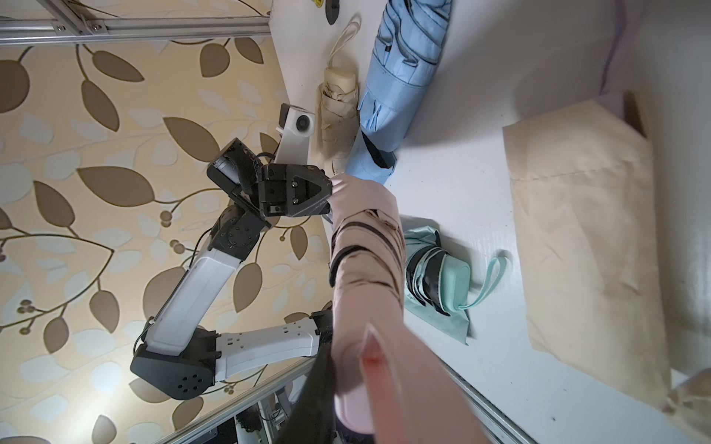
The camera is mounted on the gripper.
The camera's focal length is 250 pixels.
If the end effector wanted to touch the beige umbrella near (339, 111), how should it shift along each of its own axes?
left by 3.6 centimeters, up by 5.4 centimeters and forward by 33.0 centimeters
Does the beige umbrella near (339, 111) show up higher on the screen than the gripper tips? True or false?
true
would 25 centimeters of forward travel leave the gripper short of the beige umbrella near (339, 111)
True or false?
true
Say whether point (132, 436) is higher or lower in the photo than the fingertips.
lower
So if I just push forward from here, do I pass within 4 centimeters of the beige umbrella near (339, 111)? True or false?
false
